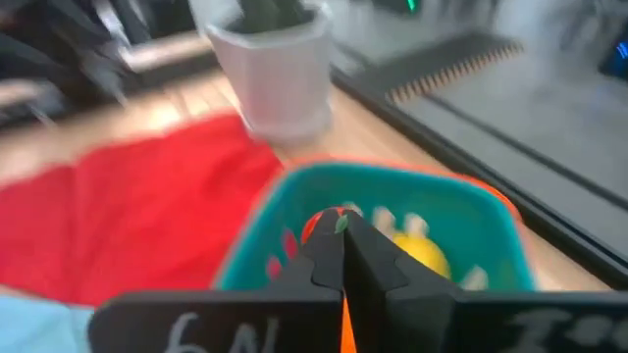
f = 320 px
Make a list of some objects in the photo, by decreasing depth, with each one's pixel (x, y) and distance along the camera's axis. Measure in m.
1. white plant pot: [280, 79]; 0.349 m
2. red cloth: [162, 213]; 0.339 m
3. light blue cloth: [26, 326]; 0.259 m
4. teal plastic bin: [471, 226]; 0.229 m

